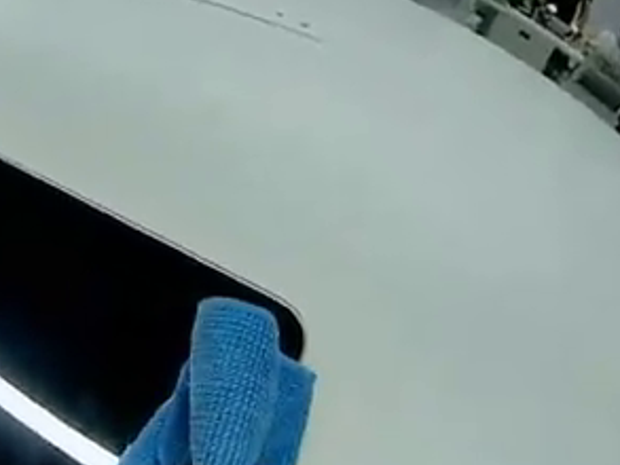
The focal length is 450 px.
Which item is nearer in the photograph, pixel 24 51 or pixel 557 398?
pixel 557 398

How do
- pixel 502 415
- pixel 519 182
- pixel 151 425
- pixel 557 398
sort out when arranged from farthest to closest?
1. pixel 519 182
2. pixel 557 398
3. pixel 502 415
4. pixel 151 425

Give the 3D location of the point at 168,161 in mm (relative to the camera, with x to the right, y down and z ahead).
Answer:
(-72, -38, 220)

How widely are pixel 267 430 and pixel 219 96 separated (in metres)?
0.233

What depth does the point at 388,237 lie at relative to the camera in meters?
0.236

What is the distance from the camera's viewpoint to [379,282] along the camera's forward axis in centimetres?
20.9

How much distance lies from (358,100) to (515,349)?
22.6cm

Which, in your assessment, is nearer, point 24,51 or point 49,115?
point 49,115

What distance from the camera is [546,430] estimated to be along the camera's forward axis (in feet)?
0.602

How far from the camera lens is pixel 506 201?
32.4 cm

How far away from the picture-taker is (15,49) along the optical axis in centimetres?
26.7

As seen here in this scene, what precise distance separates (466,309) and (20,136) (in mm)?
253

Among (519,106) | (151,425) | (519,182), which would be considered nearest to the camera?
(151,425)

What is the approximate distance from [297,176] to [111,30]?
225 mm

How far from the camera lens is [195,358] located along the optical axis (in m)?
0.116

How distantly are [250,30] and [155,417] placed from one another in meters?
0.384

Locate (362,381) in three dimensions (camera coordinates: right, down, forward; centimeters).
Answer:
(2.2, 5.7, 16.7)

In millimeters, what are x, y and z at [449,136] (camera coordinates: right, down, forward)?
(124, -83, 370)

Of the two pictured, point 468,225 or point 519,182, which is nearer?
point 468,225

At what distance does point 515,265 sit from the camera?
267 millimetres

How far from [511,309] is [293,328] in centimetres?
14.0

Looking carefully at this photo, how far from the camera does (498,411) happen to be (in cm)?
18.1

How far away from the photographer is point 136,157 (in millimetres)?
214
